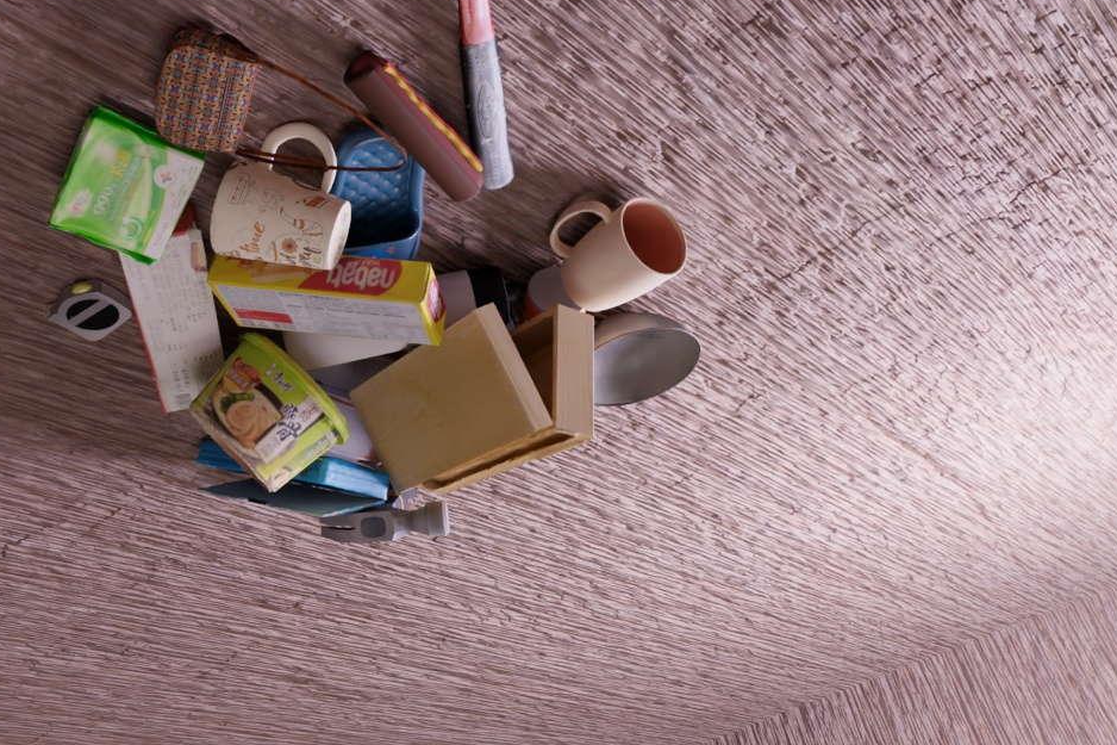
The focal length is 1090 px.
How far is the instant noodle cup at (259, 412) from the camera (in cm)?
105.6
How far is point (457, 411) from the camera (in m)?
1.00
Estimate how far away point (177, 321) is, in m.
1.02
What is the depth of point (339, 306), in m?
0.95
